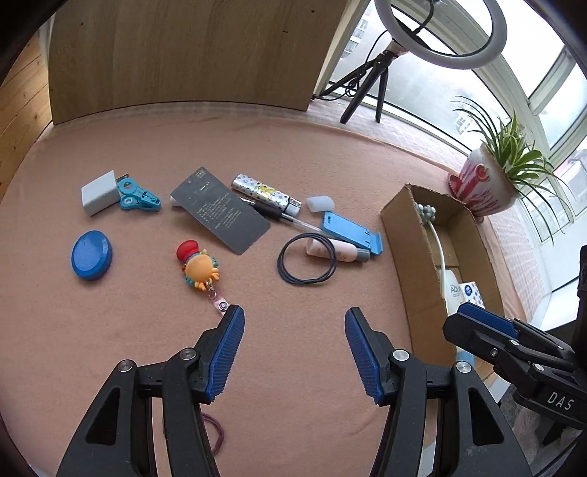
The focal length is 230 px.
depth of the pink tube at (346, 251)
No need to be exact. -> 9 in.
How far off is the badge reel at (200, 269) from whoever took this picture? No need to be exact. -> 7 in.
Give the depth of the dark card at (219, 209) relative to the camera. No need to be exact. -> 8 in.
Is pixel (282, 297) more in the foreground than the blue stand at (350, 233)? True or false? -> True.
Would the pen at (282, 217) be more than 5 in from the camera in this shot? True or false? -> True.
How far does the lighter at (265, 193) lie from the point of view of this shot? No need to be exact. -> 10 in.
